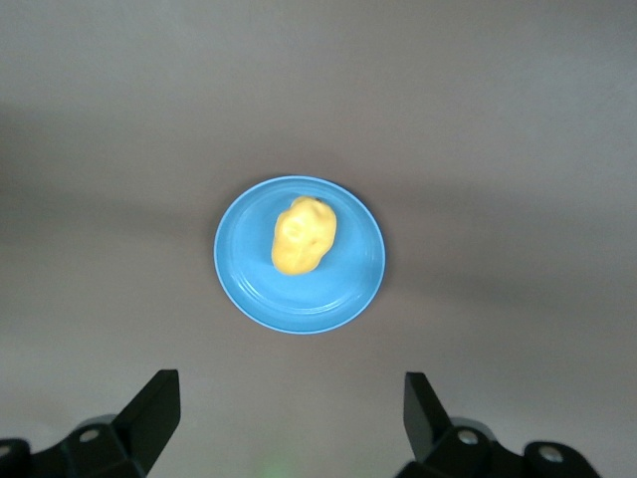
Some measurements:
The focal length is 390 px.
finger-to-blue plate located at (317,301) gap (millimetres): 328
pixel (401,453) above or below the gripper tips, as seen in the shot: below
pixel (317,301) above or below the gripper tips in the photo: above
